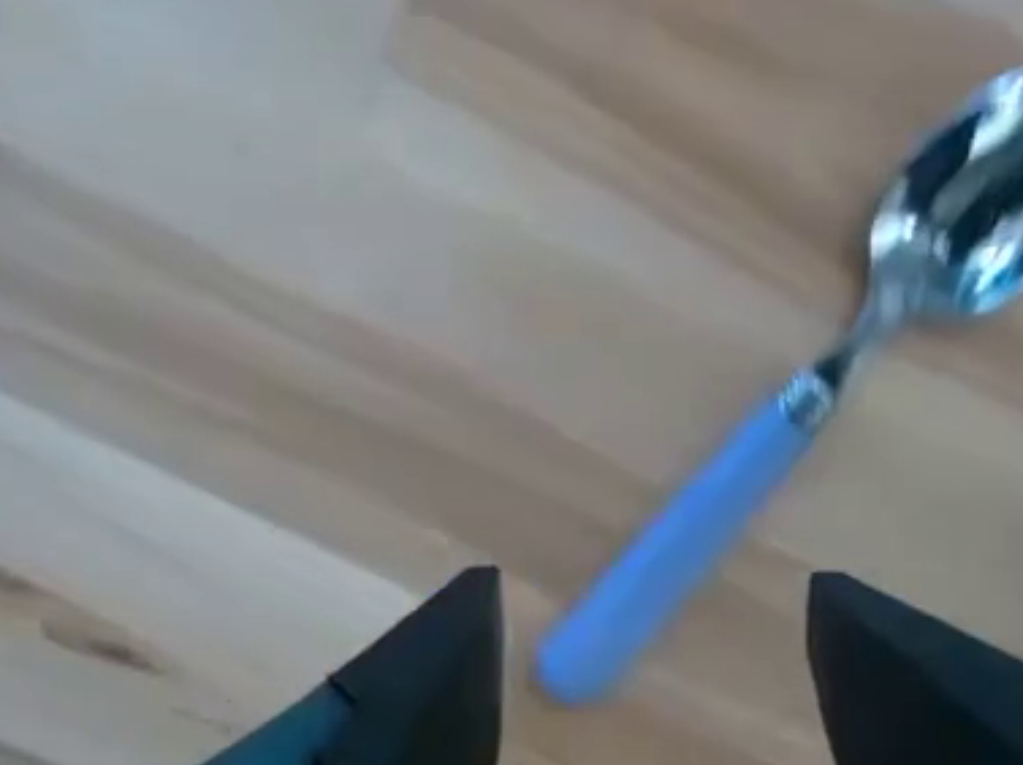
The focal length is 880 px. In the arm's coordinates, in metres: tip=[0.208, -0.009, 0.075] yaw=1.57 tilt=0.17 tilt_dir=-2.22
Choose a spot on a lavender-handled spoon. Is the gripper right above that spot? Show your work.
Lavender-handled spoon: at (731, 486)
Going straight down, the gripper lands at: (698, 435)
Gap right in the picture ≈ 0.008 m
Gap up in the picture ≈ -0.011 m
Picture right, in the arm's axes = (cos(yaw), sin(yaw)) = (cos(1.57), sin(1.57)) = (0.001, 1.000)
Picture up, in the arm's axes = (-sin(yaw), cos(yaw)) = (-1.000, 0.001)
Move = gap right × picture right + gap up × picture up = 0.008 × (0.001, 1.000) + (-0.011) × (-1.000, 0.001) = (0.011, 0.008) m
Goal = tip + move = (0.208, -0.009) + (0.011, 0.008) = (0.219, -0.001) m
Length of the move = √(0.011² + 0.008²) = 0.014 m
Lined up (within 0.02 m)? 0.014 < 0.02, so yes
